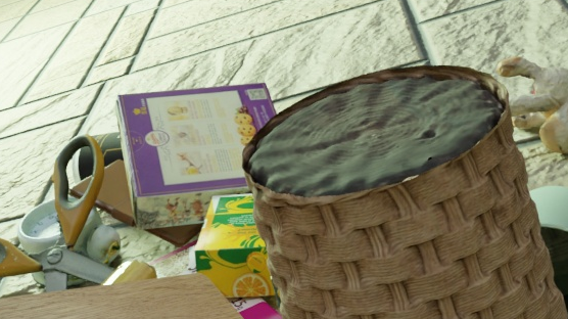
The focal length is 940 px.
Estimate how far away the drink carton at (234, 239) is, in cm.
74.0
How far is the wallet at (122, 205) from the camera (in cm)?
85.8
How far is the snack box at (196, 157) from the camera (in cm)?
85.1
